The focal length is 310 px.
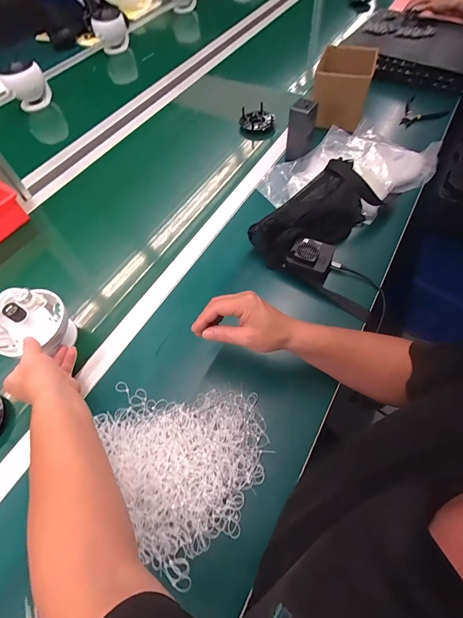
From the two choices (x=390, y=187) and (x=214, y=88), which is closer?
(x=390, y=187)

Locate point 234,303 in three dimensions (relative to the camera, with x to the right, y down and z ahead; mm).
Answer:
(4, -7, 394)

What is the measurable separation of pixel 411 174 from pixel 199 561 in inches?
34.35

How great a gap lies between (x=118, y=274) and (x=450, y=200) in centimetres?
81.0

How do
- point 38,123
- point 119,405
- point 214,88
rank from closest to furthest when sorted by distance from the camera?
1. point 119,405
2. point 214,88
3. point 38,123

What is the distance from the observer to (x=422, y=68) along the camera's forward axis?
34.79 inches

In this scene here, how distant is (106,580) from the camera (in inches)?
10.06

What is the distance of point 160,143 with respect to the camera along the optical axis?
2.804 feet

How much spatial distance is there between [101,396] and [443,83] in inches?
48.48

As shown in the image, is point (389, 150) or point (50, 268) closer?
point (389, 150)

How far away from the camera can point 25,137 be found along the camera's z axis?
106.3 cm

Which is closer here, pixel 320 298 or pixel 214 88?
pixel 320 298

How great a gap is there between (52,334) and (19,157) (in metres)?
0.97

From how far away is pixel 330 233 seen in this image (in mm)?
637

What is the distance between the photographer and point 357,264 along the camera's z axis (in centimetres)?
77.4

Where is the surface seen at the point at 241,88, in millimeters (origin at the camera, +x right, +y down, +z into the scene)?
(29, -649, 904)

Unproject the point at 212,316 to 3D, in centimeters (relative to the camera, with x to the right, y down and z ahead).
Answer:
(-2.6, 1.0, 40.2)

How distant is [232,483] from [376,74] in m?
1.16

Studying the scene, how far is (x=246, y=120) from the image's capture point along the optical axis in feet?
2.81

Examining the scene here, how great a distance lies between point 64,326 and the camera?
509mm

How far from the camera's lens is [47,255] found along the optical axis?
913 millimetres

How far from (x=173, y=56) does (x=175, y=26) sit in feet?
0.41

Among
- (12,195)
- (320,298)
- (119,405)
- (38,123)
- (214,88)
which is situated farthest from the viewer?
(38,123)
